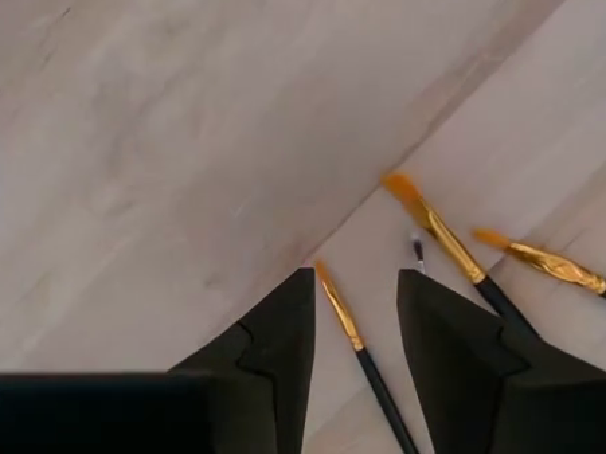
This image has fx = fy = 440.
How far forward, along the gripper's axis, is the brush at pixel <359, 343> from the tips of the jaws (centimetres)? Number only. 2.6
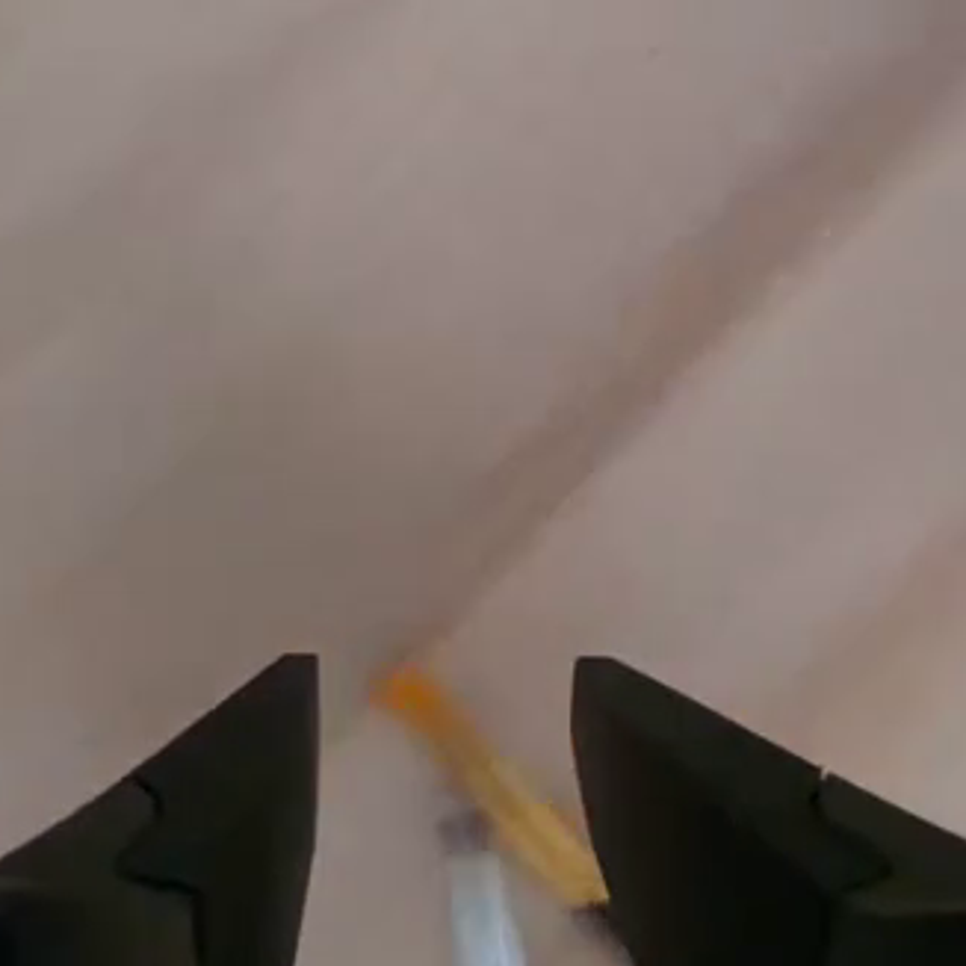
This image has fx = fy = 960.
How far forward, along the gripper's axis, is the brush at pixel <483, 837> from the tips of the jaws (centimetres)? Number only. 2.2
